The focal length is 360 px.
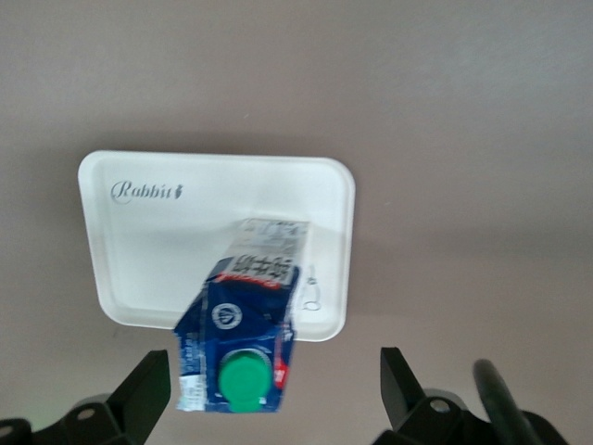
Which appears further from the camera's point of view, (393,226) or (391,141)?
(393,226)

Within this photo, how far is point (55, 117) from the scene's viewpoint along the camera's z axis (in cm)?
39.2

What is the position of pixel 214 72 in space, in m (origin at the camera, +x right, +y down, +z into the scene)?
(-0.085, -0.152, 0.360)

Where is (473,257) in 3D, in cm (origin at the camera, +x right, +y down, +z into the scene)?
(19.2, 3.6, 39.1)

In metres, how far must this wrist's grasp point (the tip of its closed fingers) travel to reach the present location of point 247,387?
0.07

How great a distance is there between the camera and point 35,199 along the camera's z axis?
0.43 meters

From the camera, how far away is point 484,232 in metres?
0.38

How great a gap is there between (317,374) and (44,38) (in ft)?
1.61

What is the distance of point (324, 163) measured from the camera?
37.1 centimetres

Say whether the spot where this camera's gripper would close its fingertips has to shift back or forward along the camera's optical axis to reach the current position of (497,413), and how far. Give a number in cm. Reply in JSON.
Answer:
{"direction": "back", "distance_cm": 6.3}

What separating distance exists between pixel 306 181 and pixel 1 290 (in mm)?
435

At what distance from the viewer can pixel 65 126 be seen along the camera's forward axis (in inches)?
15.50

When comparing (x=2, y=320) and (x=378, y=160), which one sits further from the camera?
(x=2, y=320)

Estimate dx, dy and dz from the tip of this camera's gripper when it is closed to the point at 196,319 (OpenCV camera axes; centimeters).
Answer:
(-5.3, 0.0, 5.9)

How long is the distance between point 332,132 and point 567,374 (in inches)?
15.69

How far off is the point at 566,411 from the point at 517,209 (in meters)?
0.28

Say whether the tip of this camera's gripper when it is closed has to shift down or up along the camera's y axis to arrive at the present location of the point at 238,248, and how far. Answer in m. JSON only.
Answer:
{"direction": "up", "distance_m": 0.038}

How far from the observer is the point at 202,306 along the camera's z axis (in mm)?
231

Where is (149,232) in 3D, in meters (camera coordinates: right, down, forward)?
(-0.175, 0.010, 0.419)

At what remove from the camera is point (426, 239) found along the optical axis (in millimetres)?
390

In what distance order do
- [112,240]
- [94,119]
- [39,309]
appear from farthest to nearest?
[39,309]
[112,240]
[94,119]

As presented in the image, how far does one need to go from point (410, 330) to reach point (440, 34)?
0.32 metres

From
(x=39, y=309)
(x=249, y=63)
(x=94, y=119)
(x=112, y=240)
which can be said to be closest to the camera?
(x=249, y=63)

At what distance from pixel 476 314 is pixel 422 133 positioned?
21.9 centimetres

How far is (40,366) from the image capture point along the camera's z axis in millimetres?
509

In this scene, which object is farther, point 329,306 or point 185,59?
point 329,306

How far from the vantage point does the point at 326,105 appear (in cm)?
35.8
